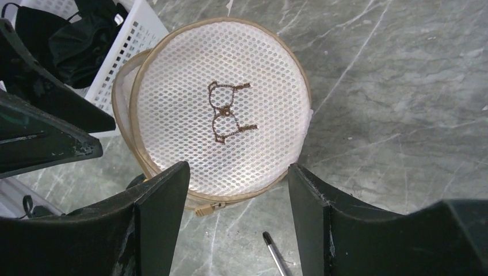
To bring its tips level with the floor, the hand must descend 15.3cm.
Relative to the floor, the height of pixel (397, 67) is 0.0cm.
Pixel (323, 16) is 0.0cm above the floor.
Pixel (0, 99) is 22.3cm above the floor.
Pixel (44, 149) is 19.4cm above the floor.
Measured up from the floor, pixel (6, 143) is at 21.1cm.
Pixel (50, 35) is 7.0cm above the floor.
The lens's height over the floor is 28.5cm.
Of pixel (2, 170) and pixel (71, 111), pixel (71, 111) is lower.
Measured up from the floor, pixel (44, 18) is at 8.1cm.
